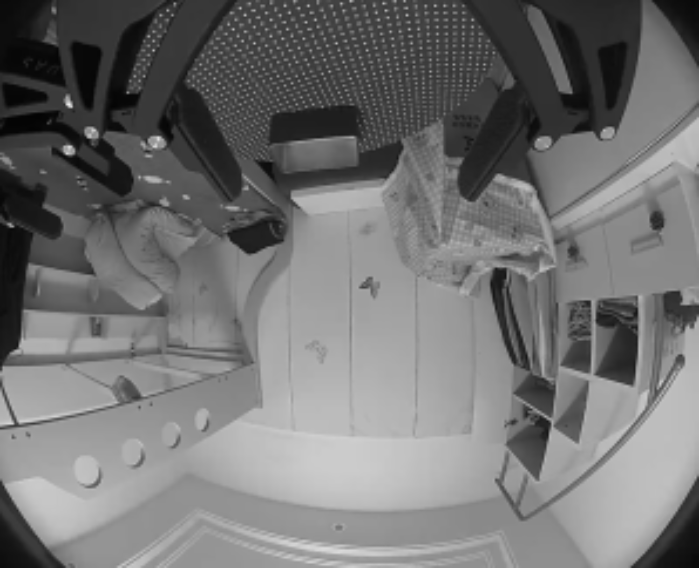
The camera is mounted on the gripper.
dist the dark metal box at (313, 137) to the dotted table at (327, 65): 0.12 metres.
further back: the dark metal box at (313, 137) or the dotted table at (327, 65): The dark metal box.
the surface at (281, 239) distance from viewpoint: 1.58 metres.
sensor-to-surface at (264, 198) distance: 1.36 metres.
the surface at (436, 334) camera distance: 1.51 metres.
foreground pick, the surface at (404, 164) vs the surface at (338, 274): The surface at (404, 164).
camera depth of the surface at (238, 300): 1.75 metres.
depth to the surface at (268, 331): 1.69 metres.
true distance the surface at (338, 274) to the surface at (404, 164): 0.80 metres.
